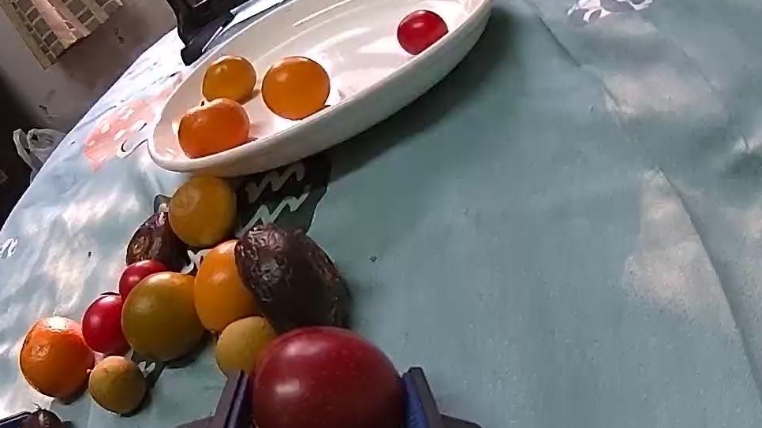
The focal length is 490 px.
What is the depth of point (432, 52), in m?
0.204
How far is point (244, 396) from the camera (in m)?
0.108
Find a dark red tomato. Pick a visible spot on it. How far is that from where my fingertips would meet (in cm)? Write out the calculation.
Where the fingertips would meet: at (334, 393), depth ≈ 12.9 cm
Dark red tomato: at (330, 411), depth ≈ 9.9 cm
Ahead = object depth - fingertip depth = 9.9 - 12.9 = -3.0 cm
Right of the fingertips ≈ -0.1 cm
Down from the fingertips ≈ -0.5 cm
Straight-line distance = √(ahead² + right² + down²) = √((-3.0)² + (-0.1)² + (-0.5)²) = 3.0 cm
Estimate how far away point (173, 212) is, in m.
0.251
